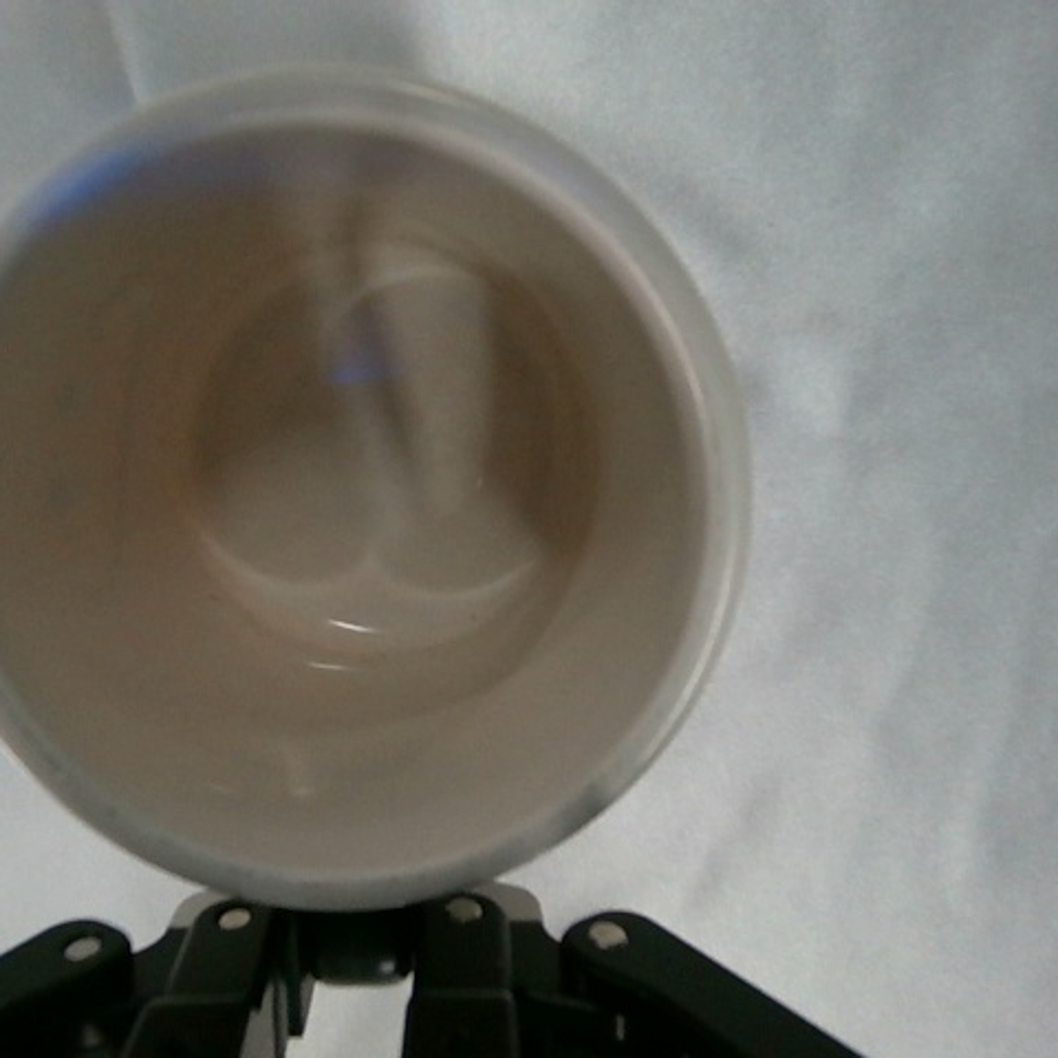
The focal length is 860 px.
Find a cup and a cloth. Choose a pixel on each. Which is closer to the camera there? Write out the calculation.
Cup: at (329, 461), depth ≈ 17.4 cm
Cloth: at (878, 821), depth ≈ 22.2 cm
Compare the depths: 17.4 < 22.2
Closer to the camera: cup
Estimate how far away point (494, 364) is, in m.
0.171
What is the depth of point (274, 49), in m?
0.190
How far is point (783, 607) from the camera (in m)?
0.212
